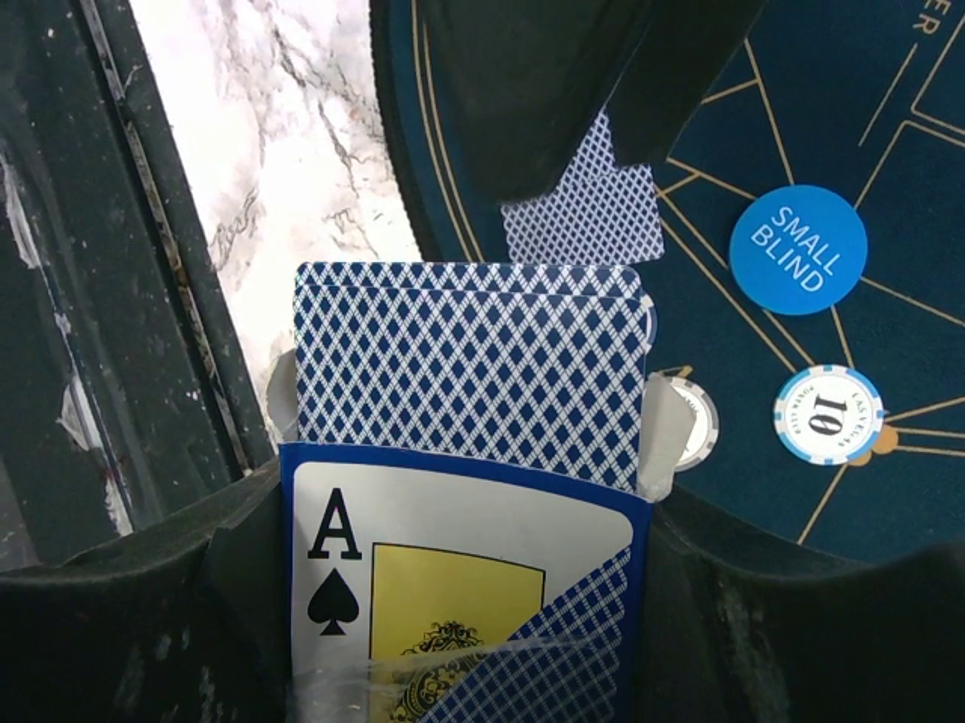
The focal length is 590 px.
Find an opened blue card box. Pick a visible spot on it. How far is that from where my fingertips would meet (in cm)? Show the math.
Where the fingertips would meet: at (464, 443), depth: about 14.9 cm
Opened blue card box: at (454, 573), depth: about 10.2 cm
Forward = object depth - fingertip depth = 10.2 - 14.9 = -4.7 cm
Right of the fingertips: about 0.0 cm
Down from the fingertips: about 1.6 cm
Straight-line distance = sqrt(forward^2 + right^2 + down^2) = sqrt((-4.7)^2 + 0.0^2 + 1.6^2) = 5.0 cm
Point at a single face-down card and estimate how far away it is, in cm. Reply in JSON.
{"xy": [588, 211], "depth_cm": 24.5}
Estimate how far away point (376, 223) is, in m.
0.267
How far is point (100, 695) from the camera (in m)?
0.060
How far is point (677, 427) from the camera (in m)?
0.095
